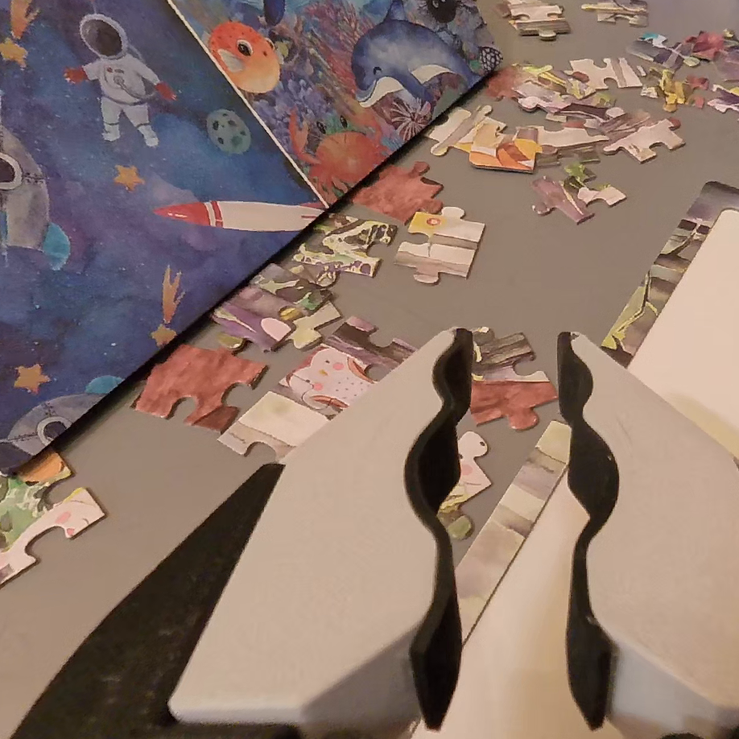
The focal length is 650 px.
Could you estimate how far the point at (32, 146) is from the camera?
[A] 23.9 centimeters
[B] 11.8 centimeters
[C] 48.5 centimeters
A
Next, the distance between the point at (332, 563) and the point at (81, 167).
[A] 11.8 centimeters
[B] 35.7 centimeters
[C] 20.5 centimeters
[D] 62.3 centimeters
C
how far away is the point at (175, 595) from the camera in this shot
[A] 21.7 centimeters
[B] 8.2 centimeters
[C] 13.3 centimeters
B
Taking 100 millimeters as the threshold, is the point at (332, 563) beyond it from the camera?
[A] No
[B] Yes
A
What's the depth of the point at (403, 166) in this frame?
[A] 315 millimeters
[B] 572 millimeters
A
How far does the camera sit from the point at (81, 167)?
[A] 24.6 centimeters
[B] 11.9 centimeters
A
